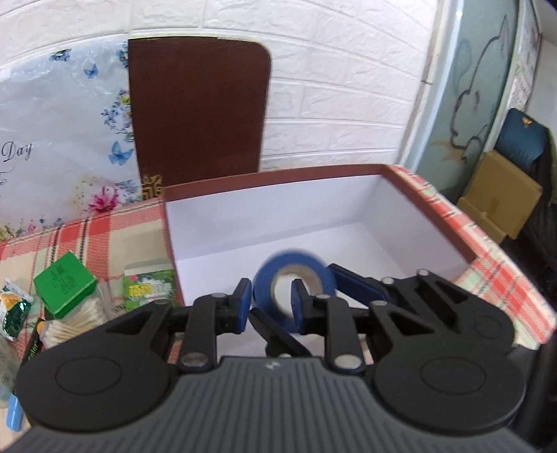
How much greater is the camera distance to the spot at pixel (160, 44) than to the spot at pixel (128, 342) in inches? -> around 7.3 inches
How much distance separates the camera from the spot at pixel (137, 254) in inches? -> around 10.9 inches
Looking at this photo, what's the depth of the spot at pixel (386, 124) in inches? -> around 23.2 inches
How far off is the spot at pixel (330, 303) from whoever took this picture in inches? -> around 3.7 inches
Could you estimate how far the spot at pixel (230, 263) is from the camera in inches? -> around 11.5 inches
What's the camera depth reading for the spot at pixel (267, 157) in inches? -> around 18.7 inches
